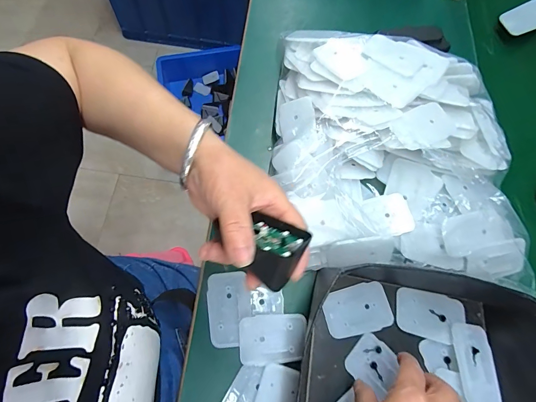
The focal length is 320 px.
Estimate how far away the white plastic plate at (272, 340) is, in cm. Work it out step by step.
Endpoints: (239, 340), (304, 340)
Real size ≈ 6.6 cm
Size in pixels = 304 - 239 = 65 px
Depth = focal length · real size / size in pixels = 320 · 6.6 / 65 = 32.5 cm
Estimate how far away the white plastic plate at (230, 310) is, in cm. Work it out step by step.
Endpoints: (226, 272), (231, 347)
Real size ≈ 7.9 cm
Size in pixels = √((231 - 226)² + (347 - 272)²) = 75 px
Depth = focal length · real size / size in pixels = 320 · 7.9 / 75 = 33.7 cm
